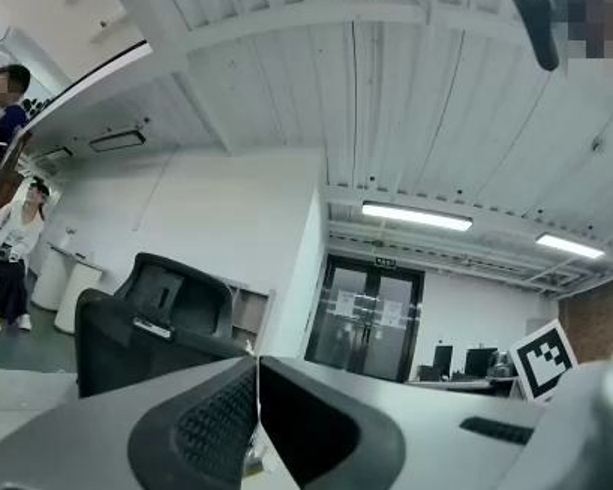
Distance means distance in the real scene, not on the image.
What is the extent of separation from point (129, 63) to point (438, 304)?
211.09 inches

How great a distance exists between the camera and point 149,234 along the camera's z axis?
2.025 meters

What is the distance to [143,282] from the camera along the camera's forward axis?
484 millimetres

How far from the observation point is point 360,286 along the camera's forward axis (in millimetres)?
4231

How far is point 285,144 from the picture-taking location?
7.460ft

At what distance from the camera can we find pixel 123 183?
2.420 metres

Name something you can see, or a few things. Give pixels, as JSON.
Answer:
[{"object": "chair", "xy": [138, 328]}]

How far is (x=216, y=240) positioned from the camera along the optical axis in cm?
190.2

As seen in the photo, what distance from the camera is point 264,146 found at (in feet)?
7.539

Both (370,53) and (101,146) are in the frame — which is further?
(101,146)

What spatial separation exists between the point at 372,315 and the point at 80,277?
14.182ft

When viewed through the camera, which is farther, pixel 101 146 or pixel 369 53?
pixel 101 146

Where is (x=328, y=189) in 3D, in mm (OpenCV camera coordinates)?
(289, -687, 2810)

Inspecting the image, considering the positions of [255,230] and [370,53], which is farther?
[255,230]

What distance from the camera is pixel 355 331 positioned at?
3937mm

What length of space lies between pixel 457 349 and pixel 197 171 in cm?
495.3

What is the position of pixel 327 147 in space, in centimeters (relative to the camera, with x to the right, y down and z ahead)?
(23.6, -99.3, 224.8)

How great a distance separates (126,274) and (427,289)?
4.710m
